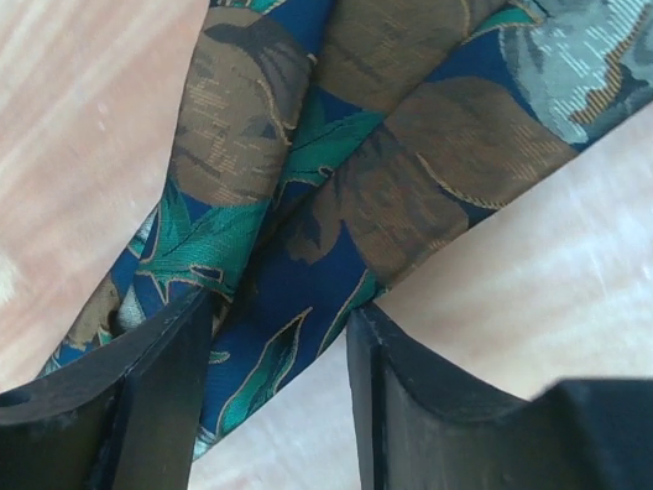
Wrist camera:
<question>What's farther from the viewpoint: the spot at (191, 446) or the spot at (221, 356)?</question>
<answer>the spot at (221, 356)</answer>
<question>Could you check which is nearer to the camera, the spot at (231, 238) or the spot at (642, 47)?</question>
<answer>the spot at (642, 47)</answer>
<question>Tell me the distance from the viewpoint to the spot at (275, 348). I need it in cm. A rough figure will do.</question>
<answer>15 cm</answer>
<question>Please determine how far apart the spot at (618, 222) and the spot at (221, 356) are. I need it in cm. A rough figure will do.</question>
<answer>11 cm</answer>
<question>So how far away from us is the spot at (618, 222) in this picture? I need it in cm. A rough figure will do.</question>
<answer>13 cm</answer>
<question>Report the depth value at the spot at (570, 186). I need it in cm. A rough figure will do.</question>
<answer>13 cm</answer>
